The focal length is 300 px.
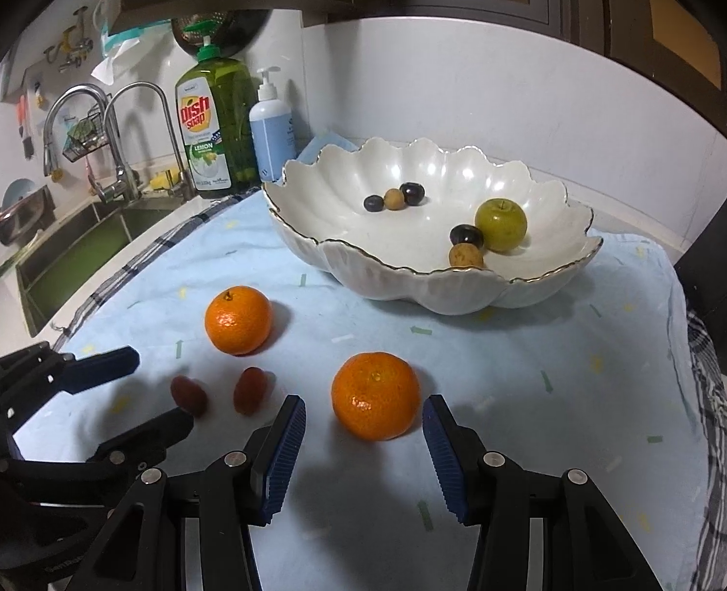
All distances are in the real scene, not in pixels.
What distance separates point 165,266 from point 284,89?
31.4 centimetres

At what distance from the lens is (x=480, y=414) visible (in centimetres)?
14.4

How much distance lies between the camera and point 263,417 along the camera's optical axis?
0.148 meters

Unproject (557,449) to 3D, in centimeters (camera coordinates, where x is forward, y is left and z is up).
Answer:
(12.2, -10.7, -8.1)

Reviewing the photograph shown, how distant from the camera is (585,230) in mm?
191

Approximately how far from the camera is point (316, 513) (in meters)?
0.109

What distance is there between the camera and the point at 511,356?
0.565ft

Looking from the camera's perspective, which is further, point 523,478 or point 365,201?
point 365,201

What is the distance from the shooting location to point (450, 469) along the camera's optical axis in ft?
0.251

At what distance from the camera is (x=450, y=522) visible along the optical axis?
103 millimetres

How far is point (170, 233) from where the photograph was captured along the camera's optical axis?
0.316 metres

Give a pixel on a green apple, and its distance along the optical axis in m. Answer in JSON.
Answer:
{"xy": [499, 225], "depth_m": 0.228}

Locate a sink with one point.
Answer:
(78, 249)

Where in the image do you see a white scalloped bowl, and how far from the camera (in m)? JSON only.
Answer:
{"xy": [408, 288], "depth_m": 0.157}

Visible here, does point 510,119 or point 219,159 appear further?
point 219,159

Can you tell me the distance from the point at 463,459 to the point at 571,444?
10.7 cm

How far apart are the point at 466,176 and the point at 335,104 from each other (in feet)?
0.692

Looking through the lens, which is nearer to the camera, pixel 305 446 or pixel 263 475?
pixel 263 475

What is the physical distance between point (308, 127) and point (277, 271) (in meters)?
0.284

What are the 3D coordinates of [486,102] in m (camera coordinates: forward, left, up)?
(0.286, -0.147, 0.238)
